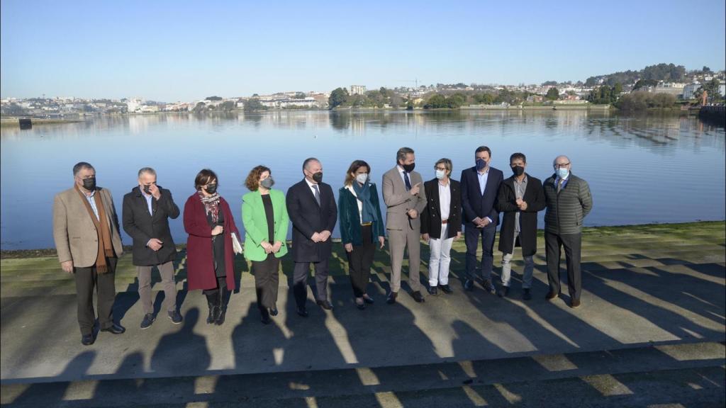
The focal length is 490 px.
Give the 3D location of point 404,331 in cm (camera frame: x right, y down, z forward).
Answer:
(45, 138, 536)

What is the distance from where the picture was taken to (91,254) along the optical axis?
526 cm

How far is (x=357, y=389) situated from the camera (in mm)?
4059

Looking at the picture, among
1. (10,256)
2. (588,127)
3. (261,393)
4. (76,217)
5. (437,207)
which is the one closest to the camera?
(261,393)

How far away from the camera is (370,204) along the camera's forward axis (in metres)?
6.18

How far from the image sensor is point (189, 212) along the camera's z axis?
5574 millimetres

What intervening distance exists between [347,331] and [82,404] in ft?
8.30

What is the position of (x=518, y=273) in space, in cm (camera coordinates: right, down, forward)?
(236, 106, 748)

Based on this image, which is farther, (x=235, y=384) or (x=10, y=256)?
(x=10, y=256)

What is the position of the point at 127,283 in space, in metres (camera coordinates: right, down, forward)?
(-3.49, 1.18, 7.32)

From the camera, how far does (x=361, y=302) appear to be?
606cm

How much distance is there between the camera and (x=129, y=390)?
4070 millimetres

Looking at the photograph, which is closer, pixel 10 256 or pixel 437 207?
pixel 437 207

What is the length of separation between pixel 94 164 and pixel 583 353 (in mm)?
41269

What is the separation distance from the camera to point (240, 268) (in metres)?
8.15

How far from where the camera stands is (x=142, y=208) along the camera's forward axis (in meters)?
5.55

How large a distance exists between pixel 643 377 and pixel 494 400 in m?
1.32

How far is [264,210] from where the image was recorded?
18.8 feet

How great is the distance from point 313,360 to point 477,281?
3.13 metres

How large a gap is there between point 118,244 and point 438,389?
3.86 metres

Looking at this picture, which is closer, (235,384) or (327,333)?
(235,384)

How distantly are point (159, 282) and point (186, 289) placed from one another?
68 centimetres

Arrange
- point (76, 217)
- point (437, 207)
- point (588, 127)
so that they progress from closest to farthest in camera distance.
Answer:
1. point (76, 217)
2. point (437, 207)
3. point (588, 127)
